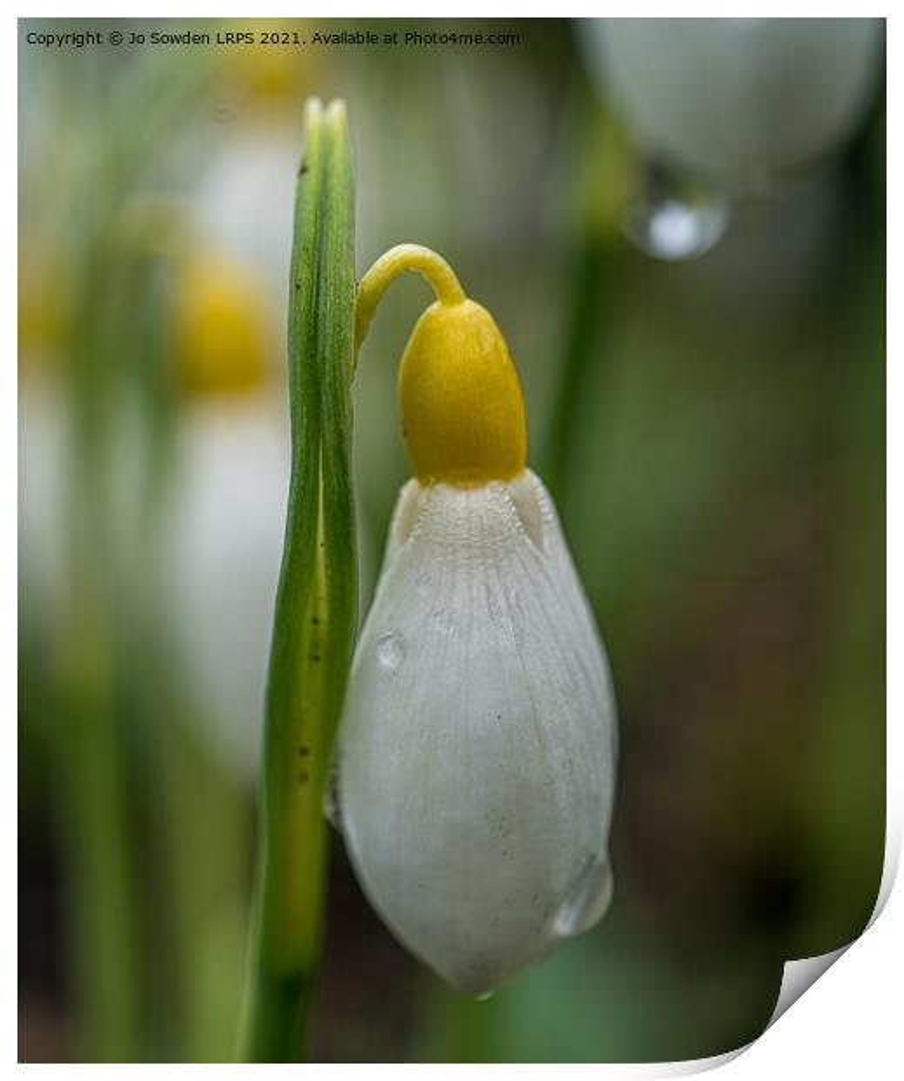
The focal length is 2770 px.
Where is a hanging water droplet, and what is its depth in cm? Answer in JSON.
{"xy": [674, 215], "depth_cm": 15.3}
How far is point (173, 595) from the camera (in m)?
0.16
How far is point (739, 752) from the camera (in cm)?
18.0
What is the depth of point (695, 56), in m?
0.14
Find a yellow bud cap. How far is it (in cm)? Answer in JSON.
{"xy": [453, 380], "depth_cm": 11.2}
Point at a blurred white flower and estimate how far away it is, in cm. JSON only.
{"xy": [227, 565], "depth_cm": 15.4}
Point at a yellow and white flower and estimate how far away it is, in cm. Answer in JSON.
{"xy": [472, 673], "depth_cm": 11.2}
